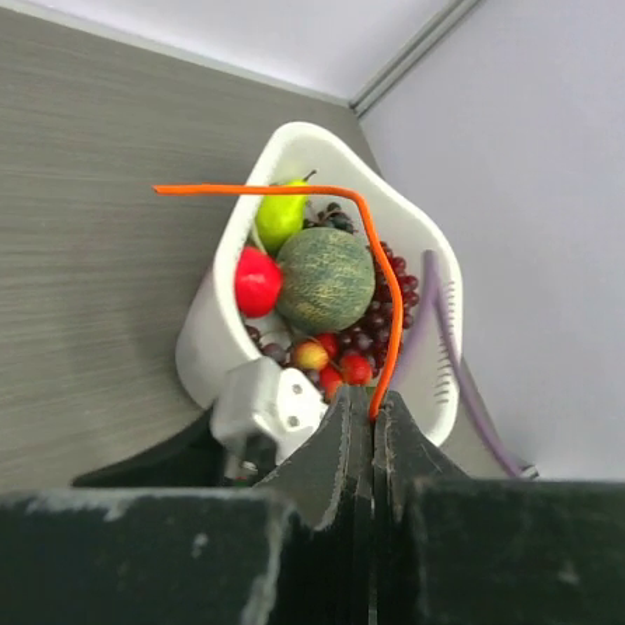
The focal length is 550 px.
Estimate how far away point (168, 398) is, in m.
0.520
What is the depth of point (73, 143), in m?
0.562
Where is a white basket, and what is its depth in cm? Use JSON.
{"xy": [215, 345], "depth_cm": 45.5}
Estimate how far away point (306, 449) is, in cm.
10.0
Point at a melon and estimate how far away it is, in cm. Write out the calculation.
Location: (327, 266)
Endpoints: (325, 227), (325, 331)
Span in pixels = 331 − 227 = 104 px
Actual span ≈ 11.4 cm
Depth = focal length × actual span ÷ span in pixels = 550 × 11.4 ÷ 104 = 60.3 cm
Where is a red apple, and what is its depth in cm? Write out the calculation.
Location: (258, 275)
Endpoints: (257, 250), (257, 316)
Span in pixels = 316 − 250 = 66 px
Actual span ≈ 6.8 cm
Depth = focal length × actual span ÷ span in pixels = 550 × 6.8 ÷ 66 = 56.7 cm
